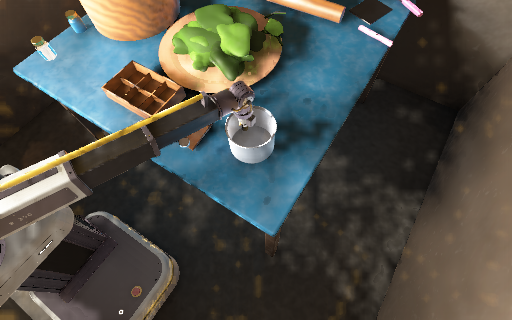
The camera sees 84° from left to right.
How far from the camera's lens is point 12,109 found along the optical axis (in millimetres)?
1930

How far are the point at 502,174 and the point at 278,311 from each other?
1.151 m

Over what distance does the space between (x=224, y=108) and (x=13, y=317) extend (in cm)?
152.6

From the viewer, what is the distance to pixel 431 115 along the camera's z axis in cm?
199.3

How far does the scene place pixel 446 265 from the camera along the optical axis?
3.489 feet

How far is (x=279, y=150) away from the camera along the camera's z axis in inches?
41.32

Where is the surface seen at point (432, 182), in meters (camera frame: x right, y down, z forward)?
(1.072, 0.137, 1.718)

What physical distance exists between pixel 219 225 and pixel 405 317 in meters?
1.008

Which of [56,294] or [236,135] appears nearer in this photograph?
[236,135]

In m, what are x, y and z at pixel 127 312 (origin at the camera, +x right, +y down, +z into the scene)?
(-0.569, 0.675, 1.252)

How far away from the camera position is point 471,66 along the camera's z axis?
1.726 meters

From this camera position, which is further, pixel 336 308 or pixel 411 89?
pixel 411 89

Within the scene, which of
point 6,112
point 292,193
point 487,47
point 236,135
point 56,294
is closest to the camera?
point 292,193

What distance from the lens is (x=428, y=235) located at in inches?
53.63

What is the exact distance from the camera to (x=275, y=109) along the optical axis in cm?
113.7

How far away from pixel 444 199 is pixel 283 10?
1240mm

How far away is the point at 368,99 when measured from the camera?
2.073 m

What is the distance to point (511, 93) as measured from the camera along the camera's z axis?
1324mm

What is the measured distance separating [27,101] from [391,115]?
2.566 m

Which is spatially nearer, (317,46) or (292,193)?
(292,193)

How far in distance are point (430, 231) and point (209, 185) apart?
3.615 ft

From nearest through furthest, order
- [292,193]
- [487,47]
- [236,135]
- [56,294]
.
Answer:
[292,193] < [236,135] < [56,294] < [487,47]

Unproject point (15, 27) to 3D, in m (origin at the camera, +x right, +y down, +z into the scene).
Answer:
(-1.467, -0.808, 1.726)
